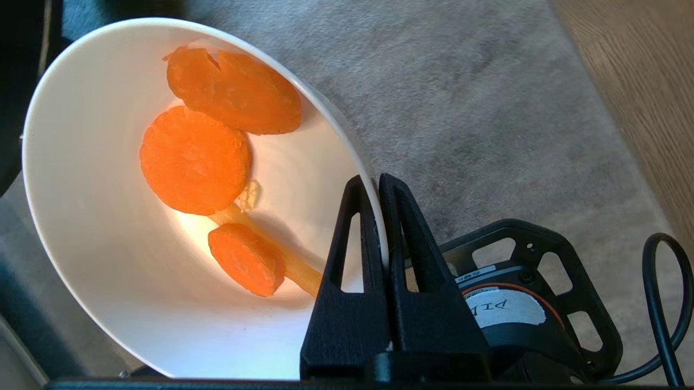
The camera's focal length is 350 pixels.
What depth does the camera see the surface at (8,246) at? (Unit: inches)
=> ~42.5 inches
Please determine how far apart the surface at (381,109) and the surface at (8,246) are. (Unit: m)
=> ~1.225 meters
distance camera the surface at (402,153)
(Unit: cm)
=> ~82.2 centimeters
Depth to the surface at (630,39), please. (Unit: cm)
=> ~70.6 centimeters
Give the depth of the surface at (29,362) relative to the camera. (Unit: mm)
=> ~1091 millimeters
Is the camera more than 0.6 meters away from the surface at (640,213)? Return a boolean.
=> true
